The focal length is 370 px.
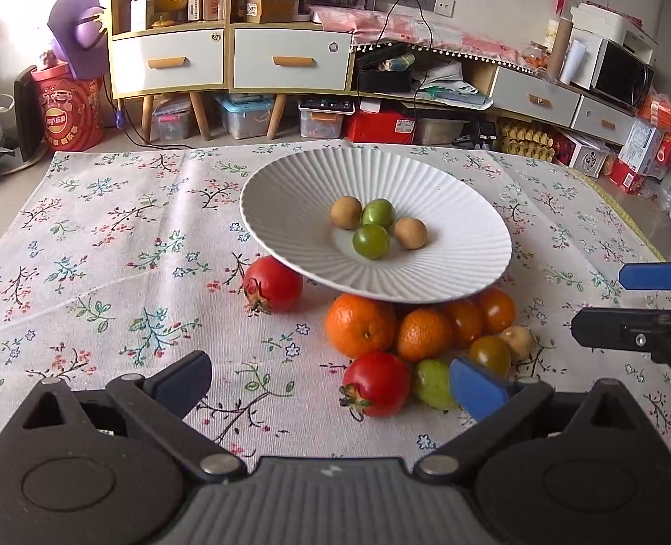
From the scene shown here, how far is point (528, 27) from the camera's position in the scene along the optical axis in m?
1.207

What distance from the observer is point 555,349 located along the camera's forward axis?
0.797 feet

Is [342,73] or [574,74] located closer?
[342,73]

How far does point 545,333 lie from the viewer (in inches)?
10.04

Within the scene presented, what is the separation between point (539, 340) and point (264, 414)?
0.204m

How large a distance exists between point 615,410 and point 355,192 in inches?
11.49

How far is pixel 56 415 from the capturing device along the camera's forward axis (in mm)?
71

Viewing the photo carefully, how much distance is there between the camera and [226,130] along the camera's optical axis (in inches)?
47.77

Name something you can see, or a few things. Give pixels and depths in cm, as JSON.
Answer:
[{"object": "flowered tablecloth", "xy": [93, 239], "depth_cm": 27.1}, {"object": "white ridged plate", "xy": [292, 189], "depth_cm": 30.7}]

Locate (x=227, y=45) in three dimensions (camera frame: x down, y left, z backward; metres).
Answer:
(-0.678, 0.320, -0.925)

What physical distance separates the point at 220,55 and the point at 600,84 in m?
1.502

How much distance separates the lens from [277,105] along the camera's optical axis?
112.8 cm

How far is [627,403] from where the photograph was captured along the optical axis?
2.65 inches

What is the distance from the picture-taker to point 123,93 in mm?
949

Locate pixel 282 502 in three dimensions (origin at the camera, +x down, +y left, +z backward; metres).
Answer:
(0.037, 0.008, -0.050)

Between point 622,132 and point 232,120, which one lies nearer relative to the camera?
point 232,120

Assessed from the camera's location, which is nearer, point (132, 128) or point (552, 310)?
point (552, 310)

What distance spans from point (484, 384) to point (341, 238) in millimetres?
208
